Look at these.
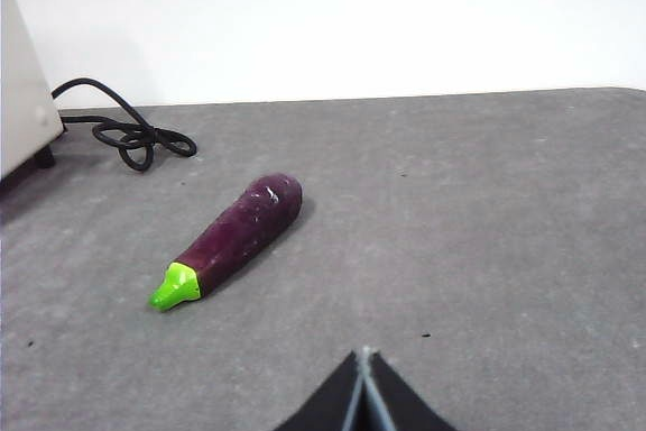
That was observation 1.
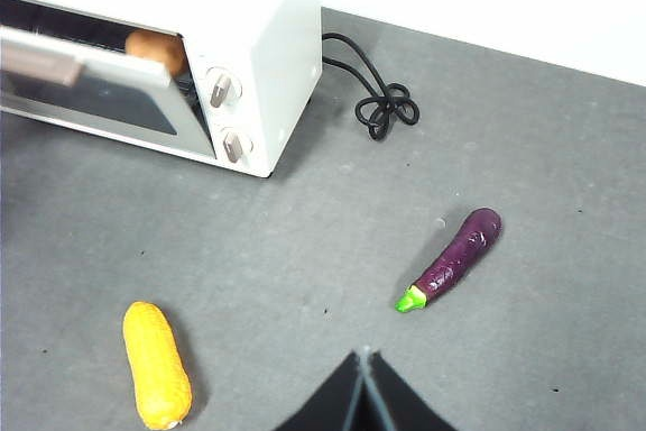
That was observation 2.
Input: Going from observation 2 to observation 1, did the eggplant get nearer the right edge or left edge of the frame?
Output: left edge
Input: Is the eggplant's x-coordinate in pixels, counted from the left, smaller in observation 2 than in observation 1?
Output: no
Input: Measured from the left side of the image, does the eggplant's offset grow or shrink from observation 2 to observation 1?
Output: shrink
